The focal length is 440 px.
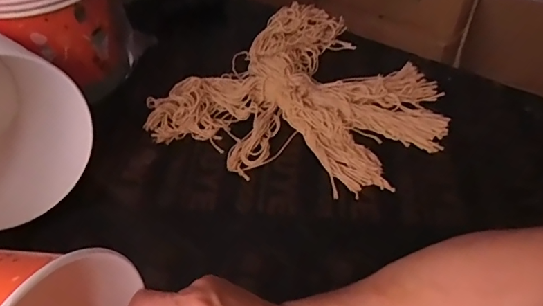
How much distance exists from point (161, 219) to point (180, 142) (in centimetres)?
10.7

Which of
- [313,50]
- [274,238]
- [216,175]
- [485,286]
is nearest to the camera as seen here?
[485,286]

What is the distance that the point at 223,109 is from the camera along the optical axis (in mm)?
544

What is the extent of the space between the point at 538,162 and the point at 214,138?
0.353 m

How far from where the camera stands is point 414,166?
1.575 ft

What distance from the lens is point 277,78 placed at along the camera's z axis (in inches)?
21.46

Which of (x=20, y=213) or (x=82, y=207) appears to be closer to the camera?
(x=82, y=207)

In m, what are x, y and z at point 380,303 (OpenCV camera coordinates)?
(0.078, 0.109, 0.307)

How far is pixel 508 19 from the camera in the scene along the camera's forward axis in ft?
3.500

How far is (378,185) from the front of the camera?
0.455m

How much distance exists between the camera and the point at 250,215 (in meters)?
0.433

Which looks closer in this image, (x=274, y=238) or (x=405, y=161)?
(x=274, y=238)

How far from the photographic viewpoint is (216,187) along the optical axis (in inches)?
18.16

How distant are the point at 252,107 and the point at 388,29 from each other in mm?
962

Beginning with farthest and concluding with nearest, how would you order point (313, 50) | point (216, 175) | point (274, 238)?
point (313, 50)
point (216, 175)
point (274, 238)

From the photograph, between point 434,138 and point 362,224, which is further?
point 434,138

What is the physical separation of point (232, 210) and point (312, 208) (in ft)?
0.268

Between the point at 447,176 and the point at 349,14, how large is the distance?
1114mm

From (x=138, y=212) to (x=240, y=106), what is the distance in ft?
0.595

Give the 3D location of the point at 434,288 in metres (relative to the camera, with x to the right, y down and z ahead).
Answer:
(0.118, 0.098, 0.312)

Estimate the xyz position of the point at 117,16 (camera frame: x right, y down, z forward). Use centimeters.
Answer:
(-19.5, -17.0, 56.3)

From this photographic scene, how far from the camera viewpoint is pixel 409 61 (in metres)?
0.589

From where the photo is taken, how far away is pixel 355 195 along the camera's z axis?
44.9cm
